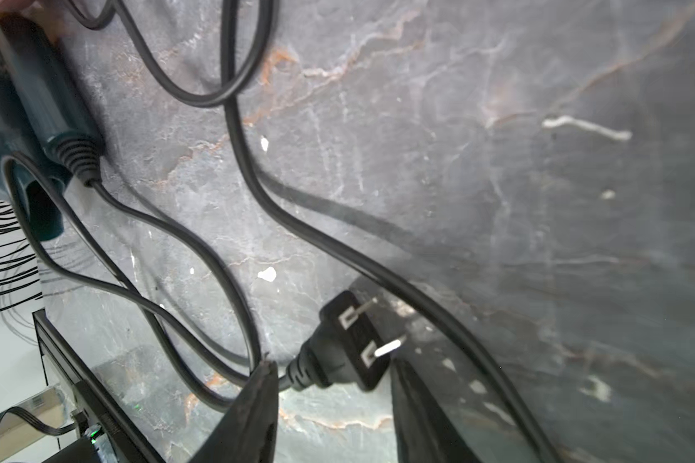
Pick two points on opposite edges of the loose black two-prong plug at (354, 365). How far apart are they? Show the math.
Physical span: about 2.7 cm
Edges: (312, 334), (378, 383)
Span in the image = sqrt((378 - 312)^2 + (383 - 334)^2) = 82 px
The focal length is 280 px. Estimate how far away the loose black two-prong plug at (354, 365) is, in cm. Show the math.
Depth = focal length * physical span / span in the image = 280 * 2.7 / 82 = 9.2 cm
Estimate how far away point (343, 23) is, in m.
0.090
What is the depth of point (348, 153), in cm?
9.5
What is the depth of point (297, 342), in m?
0.123
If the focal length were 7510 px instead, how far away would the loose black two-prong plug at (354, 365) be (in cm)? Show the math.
Depth = focal length * physical span / span in the image = 7510 * 2.7 / 82 = 247.3 cm
